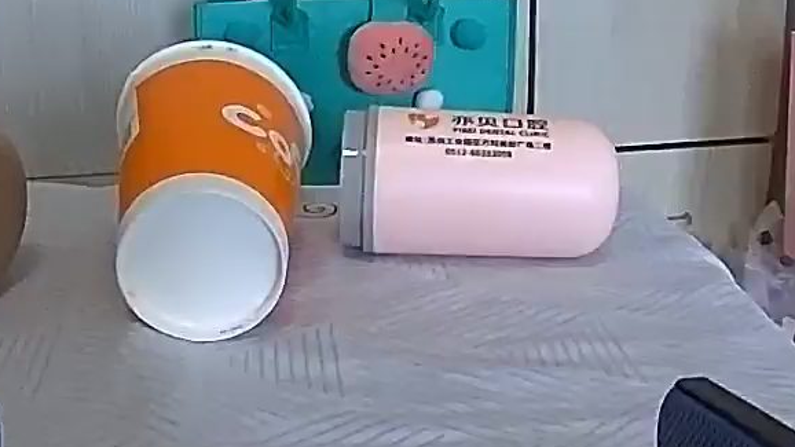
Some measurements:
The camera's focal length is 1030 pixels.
Question: If someone blew on the orange paper cup from the side facing away from the middle of the photo, which way would it drift in the image, left or right?
[A] right
[B] left
Answer: [A] right

Question: Which way would a fan aimed from the pink tumbler at the orange paper cup push the air, right or left as seen by the camera?
[A] right
[B] left
Answer: [B] left

